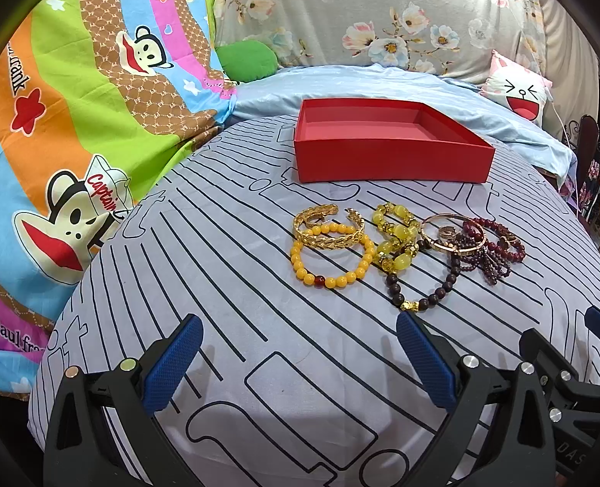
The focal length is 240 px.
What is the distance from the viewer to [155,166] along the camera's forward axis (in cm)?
34.9

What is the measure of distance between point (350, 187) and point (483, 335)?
0.19 meters

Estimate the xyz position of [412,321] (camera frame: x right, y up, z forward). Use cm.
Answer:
(5.2, -3.6, 9.7)

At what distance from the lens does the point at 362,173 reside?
235mm

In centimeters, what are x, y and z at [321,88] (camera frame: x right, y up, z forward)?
(6.1, 42.5, 54.8)

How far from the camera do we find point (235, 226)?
213 mm

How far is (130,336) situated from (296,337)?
12.7 cm

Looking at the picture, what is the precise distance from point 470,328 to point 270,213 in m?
0.19

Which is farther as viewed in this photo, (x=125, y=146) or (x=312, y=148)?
(x=125, y=146)

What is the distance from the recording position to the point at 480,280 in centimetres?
14.2

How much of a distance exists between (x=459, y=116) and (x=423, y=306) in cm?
58.2

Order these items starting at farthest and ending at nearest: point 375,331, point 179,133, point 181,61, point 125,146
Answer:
point 181,61 > point 179,133 > point 125,146 > point 375,331

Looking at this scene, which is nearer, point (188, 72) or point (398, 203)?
point (398, 203)

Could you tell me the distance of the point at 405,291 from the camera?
14.8 centimetres

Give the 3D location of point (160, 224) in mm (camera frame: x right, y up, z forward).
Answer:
(-154, 21, 229)

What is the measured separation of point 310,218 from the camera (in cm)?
21.1

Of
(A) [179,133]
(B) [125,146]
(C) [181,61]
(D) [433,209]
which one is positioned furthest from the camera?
(C) [181,61]

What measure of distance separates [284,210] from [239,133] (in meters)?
0.29

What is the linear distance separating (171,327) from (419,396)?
0.537ft

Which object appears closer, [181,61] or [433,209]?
[433,209]

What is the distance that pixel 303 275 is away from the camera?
0.16m

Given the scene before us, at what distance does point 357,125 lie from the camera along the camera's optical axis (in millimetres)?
378

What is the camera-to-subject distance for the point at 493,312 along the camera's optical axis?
121 millimetres
